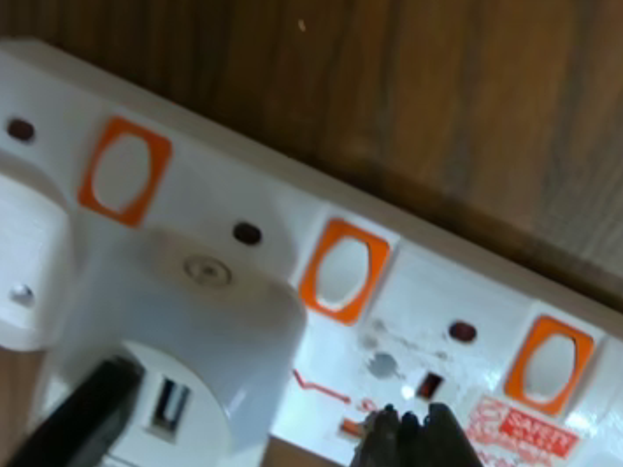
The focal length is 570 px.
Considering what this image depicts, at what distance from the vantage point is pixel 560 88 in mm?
124

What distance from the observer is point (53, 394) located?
11.5 cm

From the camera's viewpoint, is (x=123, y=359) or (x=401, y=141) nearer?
(x=123, y=359)

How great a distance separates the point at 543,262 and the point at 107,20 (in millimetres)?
123

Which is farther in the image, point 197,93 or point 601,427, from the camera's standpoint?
point 197,93

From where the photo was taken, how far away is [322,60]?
0.445ft

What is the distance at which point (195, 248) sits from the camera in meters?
0.118

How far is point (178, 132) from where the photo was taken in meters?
0.133

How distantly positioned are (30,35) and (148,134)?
0.150 feet

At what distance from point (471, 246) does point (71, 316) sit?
3.50 inches

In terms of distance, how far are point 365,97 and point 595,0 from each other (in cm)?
5.5

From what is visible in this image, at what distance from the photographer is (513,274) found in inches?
5.26

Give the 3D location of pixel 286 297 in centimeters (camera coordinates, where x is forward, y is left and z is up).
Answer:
(11.7, 0.5, -1.3)

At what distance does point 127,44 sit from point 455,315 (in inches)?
4.02

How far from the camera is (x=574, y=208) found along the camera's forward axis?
0.134m

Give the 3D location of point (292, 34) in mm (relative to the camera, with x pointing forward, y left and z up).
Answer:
(135, 4, 46)

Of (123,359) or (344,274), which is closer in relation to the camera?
(123,359)

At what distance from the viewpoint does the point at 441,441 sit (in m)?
0.075

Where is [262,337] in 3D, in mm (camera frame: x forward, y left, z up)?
(108, 9, -20)

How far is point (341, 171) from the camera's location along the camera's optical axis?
0.145 metres

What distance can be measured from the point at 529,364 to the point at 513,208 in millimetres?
39
